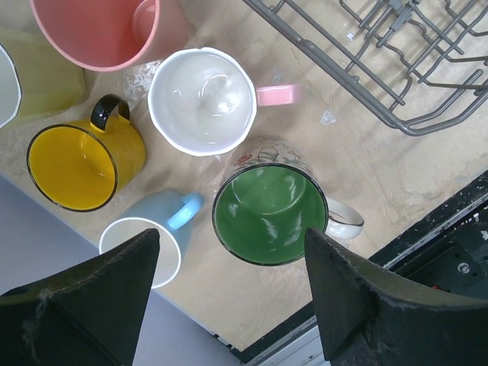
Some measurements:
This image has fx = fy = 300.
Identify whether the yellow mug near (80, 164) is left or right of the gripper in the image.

left

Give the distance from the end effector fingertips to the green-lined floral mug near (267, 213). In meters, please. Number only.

0.224

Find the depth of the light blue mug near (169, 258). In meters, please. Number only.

0.312

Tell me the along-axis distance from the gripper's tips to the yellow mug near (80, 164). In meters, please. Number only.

0.173

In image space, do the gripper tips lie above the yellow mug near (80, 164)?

no

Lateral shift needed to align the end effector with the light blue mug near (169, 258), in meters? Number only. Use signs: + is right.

-0.074

